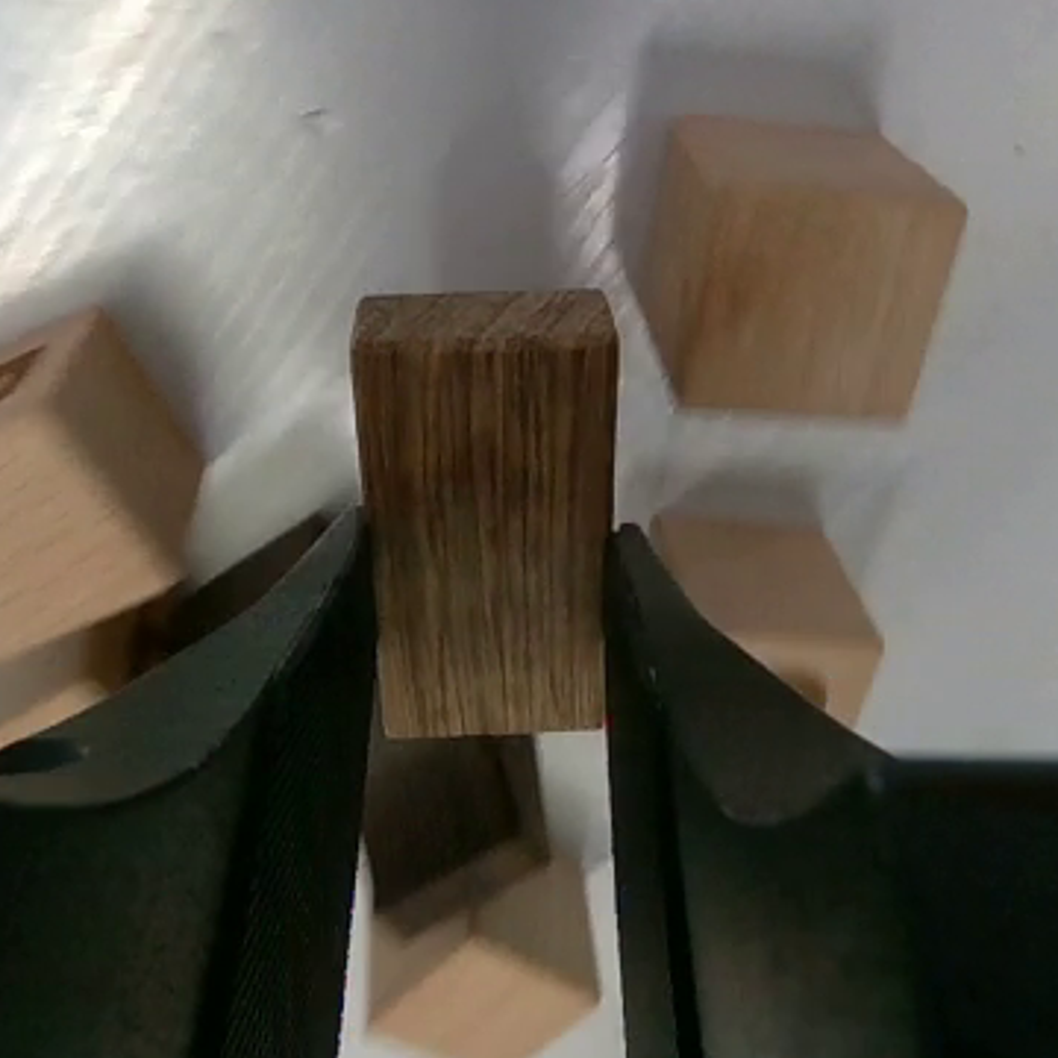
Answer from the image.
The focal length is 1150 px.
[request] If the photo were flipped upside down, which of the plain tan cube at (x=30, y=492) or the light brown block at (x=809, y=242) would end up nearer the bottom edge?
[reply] the light brown block
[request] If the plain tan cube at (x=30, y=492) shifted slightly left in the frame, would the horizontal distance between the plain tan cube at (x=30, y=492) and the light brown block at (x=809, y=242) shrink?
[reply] no
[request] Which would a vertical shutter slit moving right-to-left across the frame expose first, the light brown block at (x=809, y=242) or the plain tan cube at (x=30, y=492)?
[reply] the light brown block
